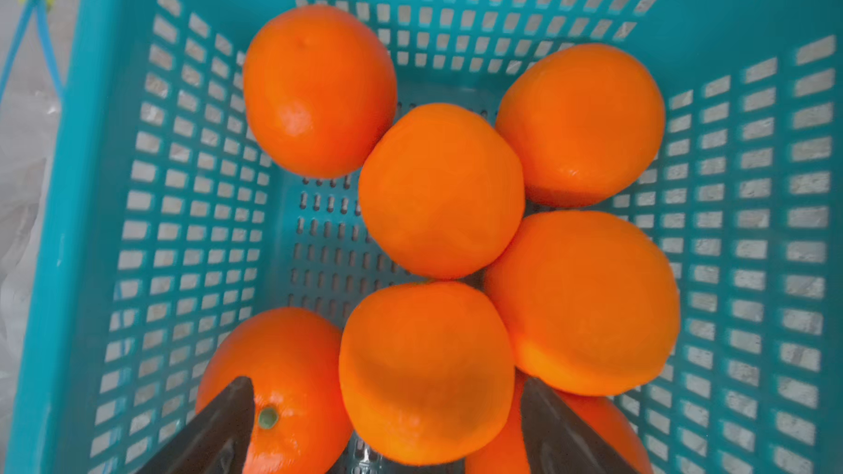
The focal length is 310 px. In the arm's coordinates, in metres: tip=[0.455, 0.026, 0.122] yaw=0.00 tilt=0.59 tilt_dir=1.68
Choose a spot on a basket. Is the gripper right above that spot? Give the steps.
Basket: at (189, 237)
Going straight down, the gripper lands at: (395, 355)
Offset right in the picture ≈ -0.106 m
Offset up in the picture ≈ 0.042 m
Picture right, in the arm's axes = (cos(yaw), sin(yaw)) = (cos(0.00), sin(0.00)) = (1.000, 0.000)
Picture up, in the arm's axes = (-sin(yaw), cos(yaw)) = (0.000, 1.000)
Move = offset right × picture right + offset up × picture up = -0.106 × (1.000, 0.000) + 0.042 × (0.000, 1.000) = (-0.106, 0.042) m
New position = tip + move = (0.455, 0.026) + (-0.106, 0.042) = (0.349, 0.068) m
Distance to move = √((-0.106)² + 0.042²) = 0.114 m
Lined up (within 0.02 m)? 0.114 ≥ 0.02, so no
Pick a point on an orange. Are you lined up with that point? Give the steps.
Orange: at (581, 110)
Going straight down, the gripper lands at: (395, 355)
Offset right in the picture ≈ 0.081 m
Offset up in the picture ≈ 0.095 m
Picture right, in the arm's axes = (cos(yaw), sin(yaw)) = (cos(0.00), sin(0.00)) = (1.000, 0.000)
Picture up, in the arm's axes = (-sin(yaw), cos(yaw)) = (0.000, 1.000)
Move = offset right × picture right + offset up × picture up = 0.081 × (1.000, 0.000) + 0.095 × (0.000, 1.000) = (0.081, 0.095) m
New position = tip + move = (0.455, 0.026) + (0.081, 0.095) = (0.536, 0.121) m
Distance to move = √(0.081² + 0.095²) = 0.125 m
Lined up (within 0.02 m)? 0.125 ≥ 0.02, so no
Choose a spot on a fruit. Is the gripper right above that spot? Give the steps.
Fruit: at (440, 185)
Going straight down, the gripper lands at: (395, 355)
Offset right in the picture ≈ 0.019 m
Offset up in the picture ≈ 0.063 m
Picture right, in the arm's axes = (cos(yaw), sin(yaw)) = (cos(0.00), sin(0.00)) = (1.000, 0.000)
Picture up, in the arm's axes = (-sin(yaw), cos(yaw)) = (0.000, 1.000)
Move = offset right × picture right + offset up × picture up = 0.019 × (1.000, 0.000) + 0.063 × (0.000, 1.000) = (0.019, 0.063) m
New position = tip + move = (0.455, 0.026) + (0.019, 0.063) = (0.474, 0.089) m
Distance to move = √(0.019² + 0.063²) = 0.066 m
Lined up (within 0.02 m)? 0.066 ≥ 0.02, so no
